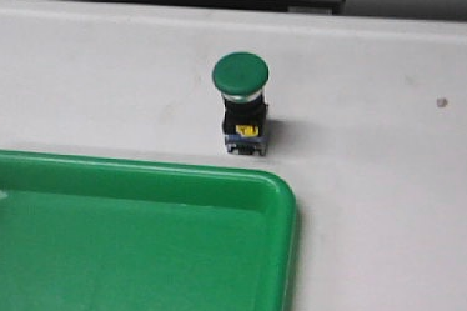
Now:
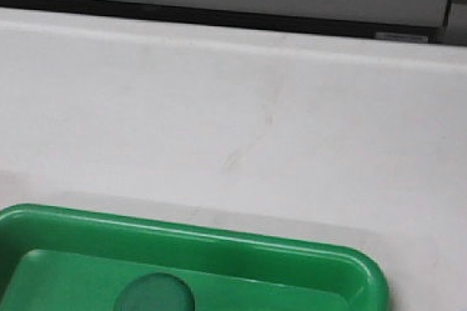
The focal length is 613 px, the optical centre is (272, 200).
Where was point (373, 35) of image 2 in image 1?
[286, 9]
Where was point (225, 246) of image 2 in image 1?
[161, 175]
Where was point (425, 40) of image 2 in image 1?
[329, 12]
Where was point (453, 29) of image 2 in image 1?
[351, 2]
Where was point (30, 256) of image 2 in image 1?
out of view
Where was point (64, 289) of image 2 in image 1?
[23, 220]
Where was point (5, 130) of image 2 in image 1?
out of view
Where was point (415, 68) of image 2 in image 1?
[320, 35]
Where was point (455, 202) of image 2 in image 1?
[352, 138]
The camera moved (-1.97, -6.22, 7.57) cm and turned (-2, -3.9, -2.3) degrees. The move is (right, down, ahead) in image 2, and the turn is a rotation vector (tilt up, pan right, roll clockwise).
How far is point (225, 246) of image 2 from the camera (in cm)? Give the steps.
Same point in image 1: (161, 175)
Lens distortion: small
With the camera's turn undone = (161, 175) rotated by (2, 3.9, 2.3) degrees = (205, 150)
Disparity in y = 150 - 246 = -96 px
Pixels from centre = 150 - 200 = -50 px
Depth = (focal length × move down - pixels from centre × move ahead) / disparity = (613 × (-6.22) - (-50) × 7.57) / (-96) = (-3812.86 - (-378.5)) / (-96) = -3434.36 / (-96) = 35.8 cm
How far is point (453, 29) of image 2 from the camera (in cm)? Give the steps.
Same point in image 1: (351, 2)
Lens distortion: small
With the camera's turn undone = (351, 2) rotated by (2, 3.9, 2.3) degrees = (404, -20)
Disparity in x = 404 - 453 = -49 px
Pixels from centre = 404 - 272 = 132 px
Depth = (focal length × move right - pixels from centre × move ahead) / disparity = (613 × (-1.97) - 132 × 7.57) / (-49) = (-1207.61 - 999.24) / (-49) = -2206.85 / (-49) = 45.0 cm
